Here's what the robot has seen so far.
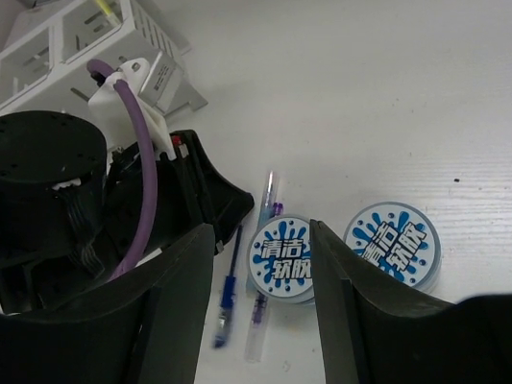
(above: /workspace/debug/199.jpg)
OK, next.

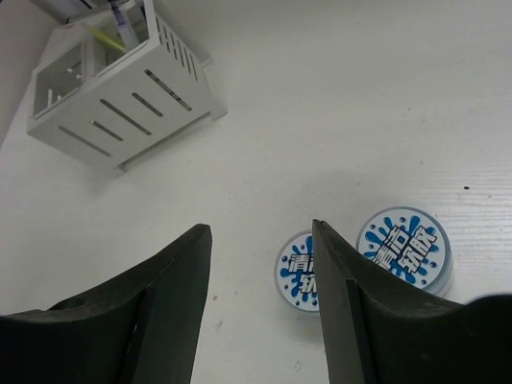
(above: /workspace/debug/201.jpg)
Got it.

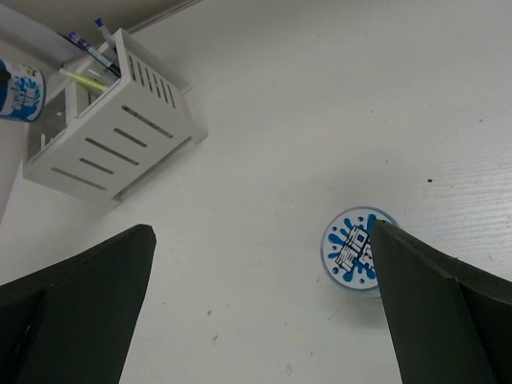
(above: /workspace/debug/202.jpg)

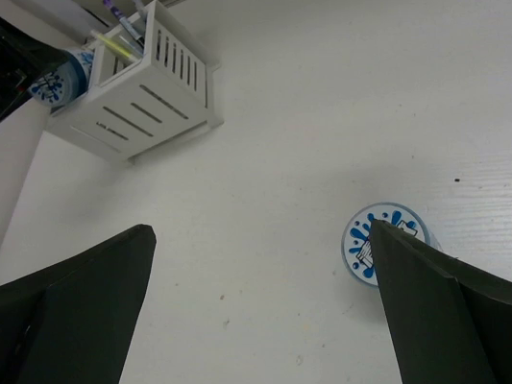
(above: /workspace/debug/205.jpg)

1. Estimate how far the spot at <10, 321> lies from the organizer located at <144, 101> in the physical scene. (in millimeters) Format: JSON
{"answer_mm": 399}
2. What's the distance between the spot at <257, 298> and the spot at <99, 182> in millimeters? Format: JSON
{"answer_mm": 357}
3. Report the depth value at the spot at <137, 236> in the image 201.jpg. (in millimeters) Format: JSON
{"answer_mm": 473}
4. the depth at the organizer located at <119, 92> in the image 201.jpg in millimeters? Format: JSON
{"answer_mm": 413}
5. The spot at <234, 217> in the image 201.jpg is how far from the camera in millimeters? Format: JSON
{"answer_mm": 415}
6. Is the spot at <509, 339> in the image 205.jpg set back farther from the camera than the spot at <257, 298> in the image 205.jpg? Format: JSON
{"answer": false}
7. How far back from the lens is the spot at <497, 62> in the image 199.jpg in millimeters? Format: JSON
{"answer_mm": 323}
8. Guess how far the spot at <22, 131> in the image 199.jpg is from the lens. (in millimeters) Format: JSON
{"answer_mm": 186}
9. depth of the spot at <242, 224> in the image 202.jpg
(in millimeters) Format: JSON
{"answer_mm": 425}
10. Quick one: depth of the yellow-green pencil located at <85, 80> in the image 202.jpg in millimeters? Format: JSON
{"answer_mm": 471}
